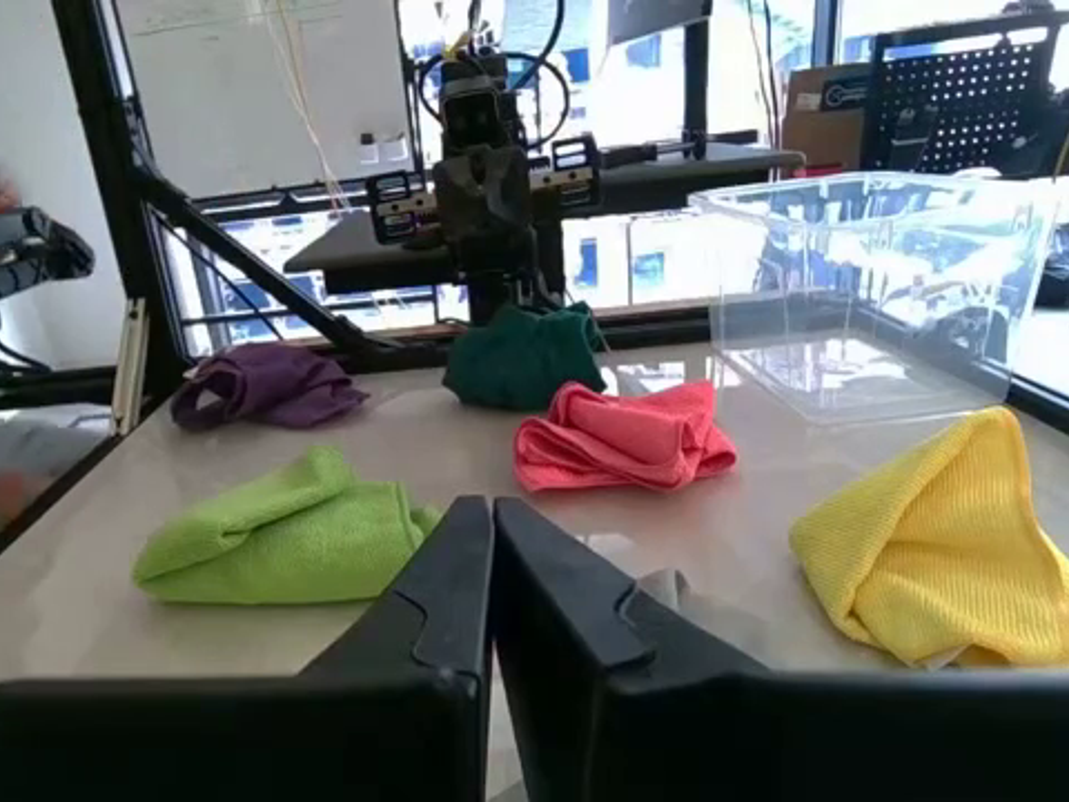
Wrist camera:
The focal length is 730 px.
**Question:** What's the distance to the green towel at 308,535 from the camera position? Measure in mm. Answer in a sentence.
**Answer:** The picture puts the green towel at 308,535 at a depth of 392 millimetres.

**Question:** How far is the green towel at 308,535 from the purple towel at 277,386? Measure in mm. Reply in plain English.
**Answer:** Straight-line distance, the green towel at 308,535 to the purple towel at 277,386: 281 millimetres.

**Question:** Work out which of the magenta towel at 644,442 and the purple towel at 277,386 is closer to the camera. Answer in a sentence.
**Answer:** Comparing how far the magenta towel at 644,442 and the purple towel at 277,386 are from the camera, the nearer is the magenta towel.

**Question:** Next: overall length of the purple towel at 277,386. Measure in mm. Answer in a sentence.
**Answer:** The longest measurement of the purple towel at 277,386 is around 152 millimetres.

